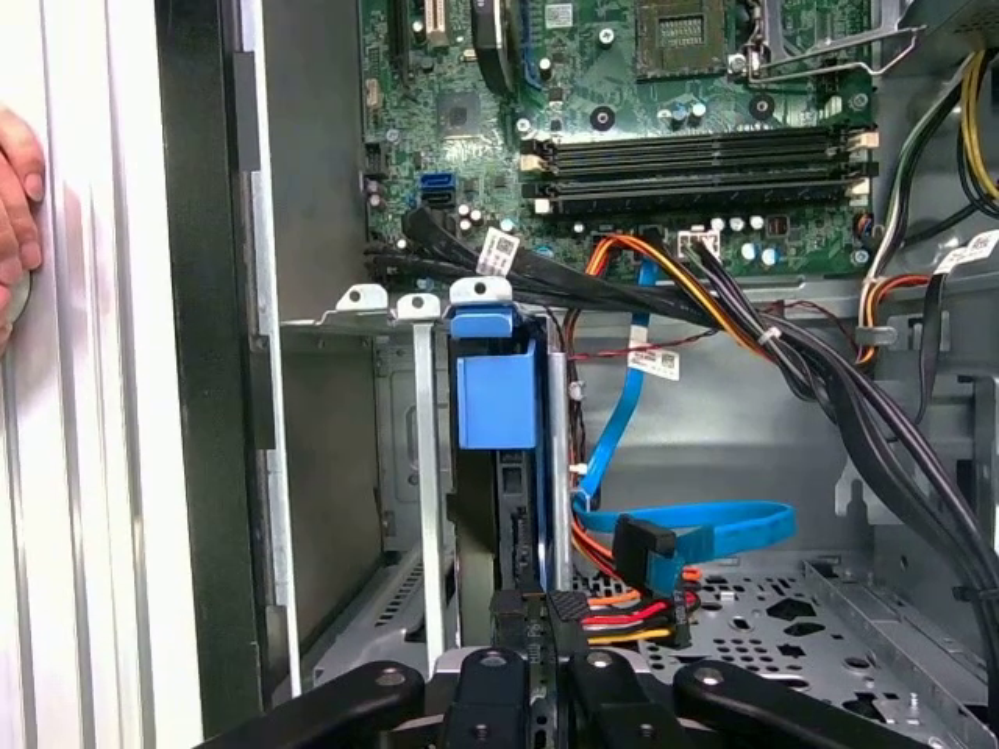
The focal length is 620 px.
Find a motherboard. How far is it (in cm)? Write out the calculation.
Pixel: (559, 125)
Opposite edges: (366, 138), (868, 138)
Size in the image = 868 - 366 = 502 px
Actual size ≈ 23.9 cm
Distance from the camera = focal length × actual size / size in the image = 620 × 23.9 / 502 = 29.5 cm
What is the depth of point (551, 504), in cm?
18.7
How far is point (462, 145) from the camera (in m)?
0.314
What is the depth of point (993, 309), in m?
0.213
